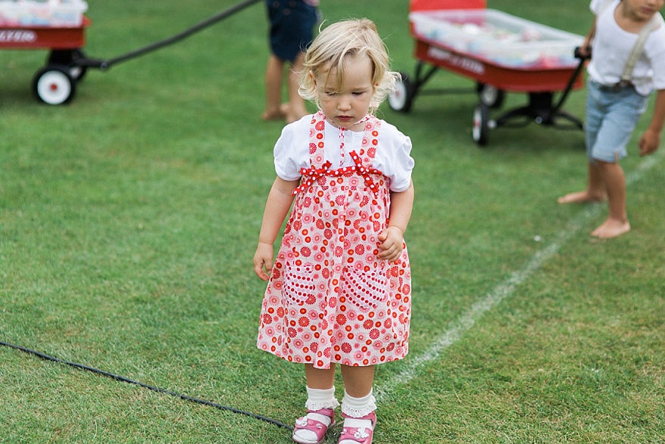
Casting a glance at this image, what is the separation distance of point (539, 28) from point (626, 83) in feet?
7.17

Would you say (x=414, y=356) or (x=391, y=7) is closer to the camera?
(x=414, y=356)

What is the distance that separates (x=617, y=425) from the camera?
276 centimetres

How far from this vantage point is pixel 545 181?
523 cm

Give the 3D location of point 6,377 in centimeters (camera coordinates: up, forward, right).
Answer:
(-54, 286, -114)

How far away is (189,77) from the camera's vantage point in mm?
7247

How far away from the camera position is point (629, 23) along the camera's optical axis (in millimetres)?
4103

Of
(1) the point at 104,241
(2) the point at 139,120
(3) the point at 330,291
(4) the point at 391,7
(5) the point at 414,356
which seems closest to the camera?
(3) the point at 330,291

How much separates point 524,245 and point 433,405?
5.34ft

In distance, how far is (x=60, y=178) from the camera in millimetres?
4726

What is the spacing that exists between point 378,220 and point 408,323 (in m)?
0.36

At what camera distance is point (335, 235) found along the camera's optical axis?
242 cm

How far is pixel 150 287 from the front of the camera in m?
3.59

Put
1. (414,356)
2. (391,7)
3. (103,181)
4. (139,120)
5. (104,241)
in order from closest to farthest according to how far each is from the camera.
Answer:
(414,356) → (104,241) → (103,181) → (139,120) → (391,7)

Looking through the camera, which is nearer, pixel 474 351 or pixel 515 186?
pixel 474 351

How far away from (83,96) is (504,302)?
13.5 feet

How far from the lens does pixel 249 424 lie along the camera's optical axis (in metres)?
2.72

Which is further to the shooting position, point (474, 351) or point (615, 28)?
point (615, 28)

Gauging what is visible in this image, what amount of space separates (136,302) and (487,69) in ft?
10.6

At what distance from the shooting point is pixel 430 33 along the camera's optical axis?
616 cm

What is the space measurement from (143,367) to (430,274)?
4.88 feet

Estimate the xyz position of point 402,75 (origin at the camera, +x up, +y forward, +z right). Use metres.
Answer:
(1.18, 6.52, 0.56)

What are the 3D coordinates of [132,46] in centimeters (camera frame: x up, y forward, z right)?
(172, 799, -196)
